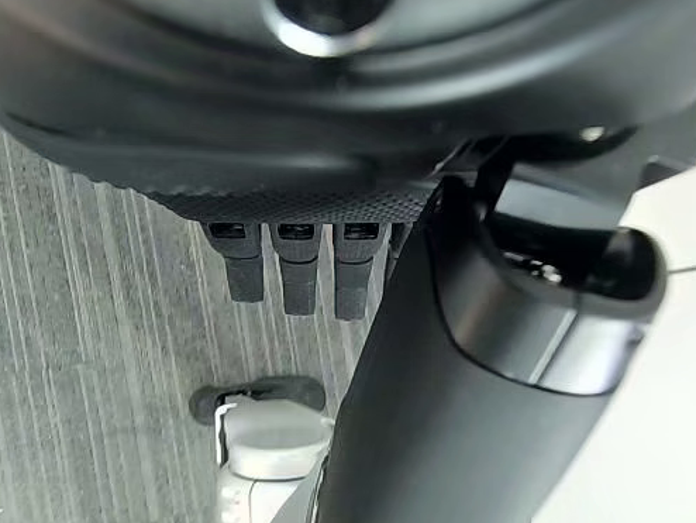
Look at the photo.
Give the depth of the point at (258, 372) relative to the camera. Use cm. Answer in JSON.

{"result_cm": 60.4}

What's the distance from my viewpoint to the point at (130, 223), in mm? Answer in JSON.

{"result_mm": 574}

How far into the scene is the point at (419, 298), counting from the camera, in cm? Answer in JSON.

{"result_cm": 6.3}

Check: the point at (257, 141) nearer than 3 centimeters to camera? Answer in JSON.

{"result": false}

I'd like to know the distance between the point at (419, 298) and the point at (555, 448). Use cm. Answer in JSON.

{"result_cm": 2.9}

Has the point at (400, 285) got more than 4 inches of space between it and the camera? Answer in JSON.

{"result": false}

